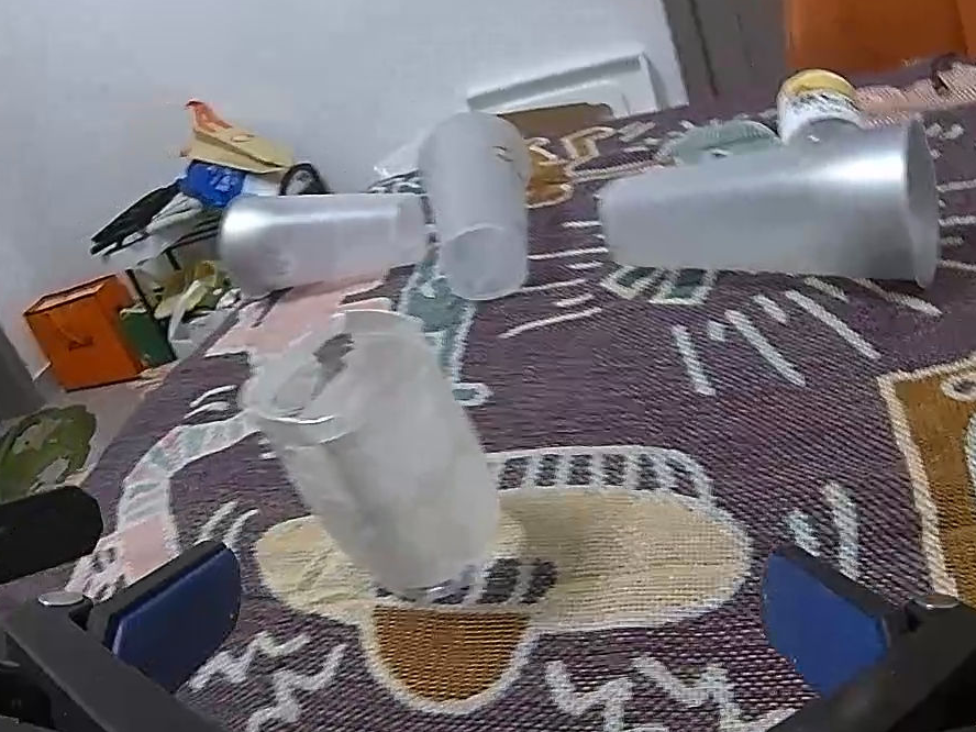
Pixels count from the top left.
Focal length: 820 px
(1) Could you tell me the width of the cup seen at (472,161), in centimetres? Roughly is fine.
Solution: 6
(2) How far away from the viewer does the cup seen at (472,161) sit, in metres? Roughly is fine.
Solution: 0.55
